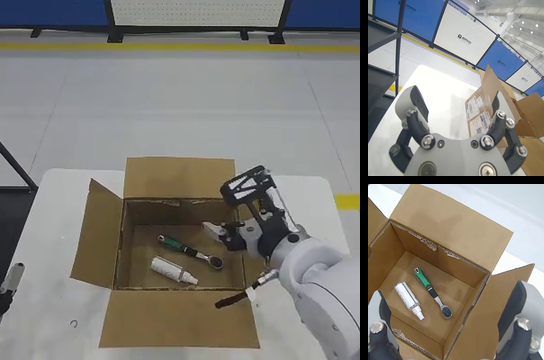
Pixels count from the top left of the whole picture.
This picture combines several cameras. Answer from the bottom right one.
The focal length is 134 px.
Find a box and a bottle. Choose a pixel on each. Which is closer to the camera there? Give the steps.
Box: pixel (451, 222), depth ~ 33.2 cm
Bottle: pixel (408, 299), depth ~ 42.0 cm
Depths: 33.2 < 42.0
Closer to the camera: box
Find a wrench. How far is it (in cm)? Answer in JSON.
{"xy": [431, 291], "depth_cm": 43.7}
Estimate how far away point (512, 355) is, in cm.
6.5
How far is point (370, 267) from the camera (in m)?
0.37
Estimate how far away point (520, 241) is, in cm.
131.1
